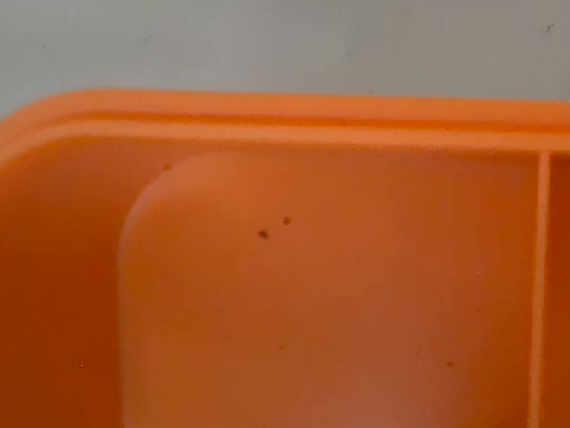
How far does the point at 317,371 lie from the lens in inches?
4.17

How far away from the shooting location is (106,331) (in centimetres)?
11.8

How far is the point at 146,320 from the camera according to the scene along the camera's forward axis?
0.118m

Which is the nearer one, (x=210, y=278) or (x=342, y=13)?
(x=210, y=278)

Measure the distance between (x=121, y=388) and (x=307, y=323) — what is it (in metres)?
0.038

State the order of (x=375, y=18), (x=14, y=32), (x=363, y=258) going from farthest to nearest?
1. (x=14, y=32)
2. (x=375, y=18)
3. (x=363, y=258)

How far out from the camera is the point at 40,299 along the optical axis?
107 millimetres

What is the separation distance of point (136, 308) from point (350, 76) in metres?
0.114

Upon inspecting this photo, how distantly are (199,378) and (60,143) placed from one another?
4.6 centimetres

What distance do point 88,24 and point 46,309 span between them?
155mm

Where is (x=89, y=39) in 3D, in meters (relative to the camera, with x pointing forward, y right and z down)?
(0.241, -0.062, -0.056)

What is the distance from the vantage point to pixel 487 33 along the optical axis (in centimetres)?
18.3

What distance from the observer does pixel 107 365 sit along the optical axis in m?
0.119

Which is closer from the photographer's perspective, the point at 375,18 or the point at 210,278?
the point at 210,278

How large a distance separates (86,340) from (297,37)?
128mm

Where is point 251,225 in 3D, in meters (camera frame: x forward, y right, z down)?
(0.107, -0.004, 0.002)

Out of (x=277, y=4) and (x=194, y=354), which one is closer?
(x=194, y=354)

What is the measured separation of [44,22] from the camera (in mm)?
248

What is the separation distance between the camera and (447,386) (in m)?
0.095

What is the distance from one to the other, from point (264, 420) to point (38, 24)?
18.4 cm

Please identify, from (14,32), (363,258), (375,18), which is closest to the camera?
(363,258)

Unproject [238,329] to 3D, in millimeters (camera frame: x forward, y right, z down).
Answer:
(111, -7, 19)

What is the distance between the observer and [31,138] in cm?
9.0
